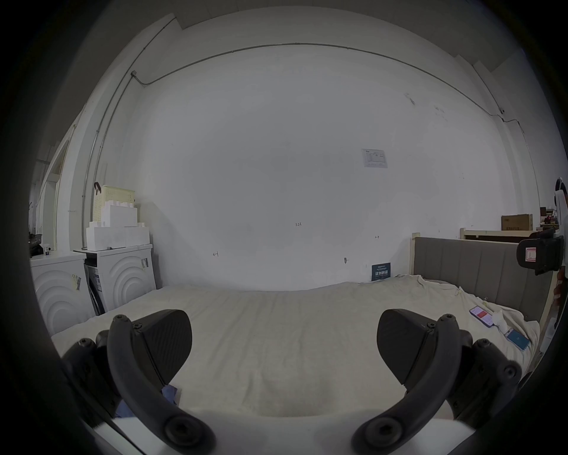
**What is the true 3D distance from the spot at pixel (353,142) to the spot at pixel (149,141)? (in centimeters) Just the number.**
203

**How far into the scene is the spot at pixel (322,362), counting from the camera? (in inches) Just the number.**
16

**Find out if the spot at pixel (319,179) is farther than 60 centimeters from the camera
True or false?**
true

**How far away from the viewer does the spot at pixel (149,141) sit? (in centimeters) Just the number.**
126

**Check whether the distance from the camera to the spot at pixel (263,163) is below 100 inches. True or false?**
true

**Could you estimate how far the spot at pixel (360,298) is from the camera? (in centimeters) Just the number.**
85

